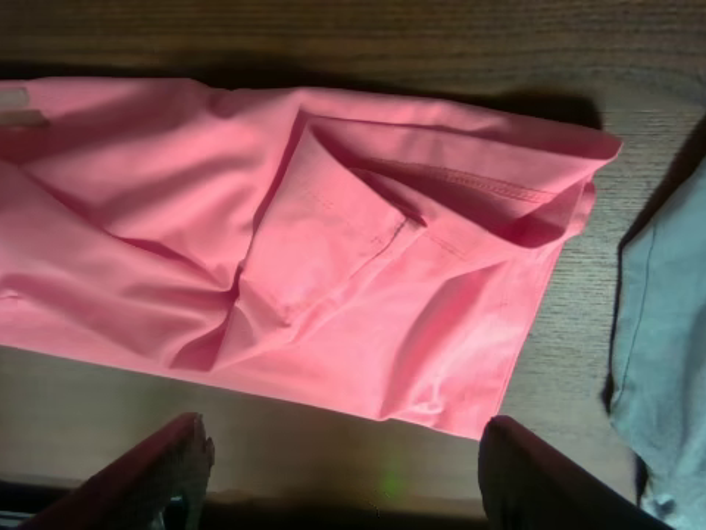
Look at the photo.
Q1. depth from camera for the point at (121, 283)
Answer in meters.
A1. 0.227 meters

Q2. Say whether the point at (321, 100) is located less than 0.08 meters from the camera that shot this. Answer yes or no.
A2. No

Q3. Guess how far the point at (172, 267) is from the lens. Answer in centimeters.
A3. 22.3 centimeters

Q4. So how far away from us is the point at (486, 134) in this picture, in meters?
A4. 0.183 meters

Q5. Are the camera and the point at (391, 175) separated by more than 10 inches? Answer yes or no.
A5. No

